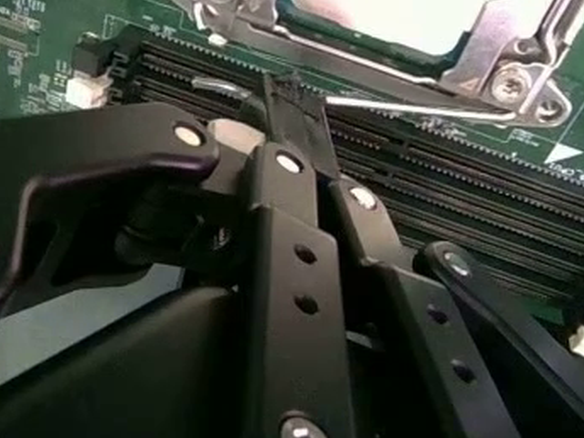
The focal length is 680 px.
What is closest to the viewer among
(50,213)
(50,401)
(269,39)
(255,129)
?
(50,401)

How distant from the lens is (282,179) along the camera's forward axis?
116 millimetres

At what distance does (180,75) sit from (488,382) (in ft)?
0.36

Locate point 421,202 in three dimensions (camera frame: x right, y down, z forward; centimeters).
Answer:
(3.4, -0.5, 18.2)

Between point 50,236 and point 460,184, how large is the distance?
0.371 ft

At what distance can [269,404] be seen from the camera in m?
0.07

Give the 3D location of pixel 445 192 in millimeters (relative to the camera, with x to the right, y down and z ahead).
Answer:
(40, -7, 179)

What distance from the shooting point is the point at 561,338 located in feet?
0.64

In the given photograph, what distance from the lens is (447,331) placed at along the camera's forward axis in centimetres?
9.8

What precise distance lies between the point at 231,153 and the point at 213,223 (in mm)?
15

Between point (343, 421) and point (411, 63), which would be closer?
point (343, 421)

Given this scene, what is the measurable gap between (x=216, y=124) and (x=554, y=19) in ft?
0.25

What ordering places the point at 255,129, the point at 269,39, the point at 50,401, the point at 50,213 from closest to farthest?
the point at 50,401
the point at 50,213
the point at 255,129
the point at 269,39

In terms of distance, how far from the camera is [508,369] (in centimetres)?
11.0

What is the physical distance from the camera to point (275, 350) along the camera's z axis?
77mm

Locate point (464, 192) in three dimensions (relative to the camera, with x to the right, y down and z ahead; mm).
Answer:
(44, -7, 177)

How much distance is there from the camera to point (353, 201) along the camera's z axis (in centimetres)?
12.8

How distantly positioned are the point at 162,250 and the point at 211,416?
4.6 cm

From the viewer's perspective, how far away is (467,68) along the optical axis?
0.496 feet

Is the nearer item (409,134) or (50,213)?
(50,213)

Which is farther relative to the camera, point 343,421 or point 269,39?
point 269,39

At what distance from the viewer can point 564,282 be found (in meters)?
0.19

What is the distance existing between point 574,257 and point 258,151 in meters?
0.10
